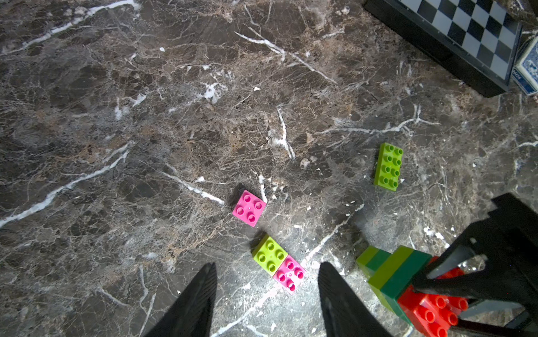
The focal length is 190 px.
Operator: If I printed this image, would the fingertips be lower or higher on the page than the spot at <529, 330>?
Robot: Higher.
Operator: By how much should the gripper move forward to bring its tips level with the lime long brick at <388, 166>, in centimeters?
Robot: 18.5 cm.
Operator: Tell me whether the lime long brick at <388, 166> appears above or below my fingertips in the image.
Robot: Above.
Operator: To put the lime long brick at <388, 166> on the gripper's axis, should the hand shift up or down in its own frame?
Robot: Down.
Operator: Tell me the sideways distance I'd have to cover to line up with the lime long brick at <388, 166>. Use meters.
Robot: 0.184 m right.
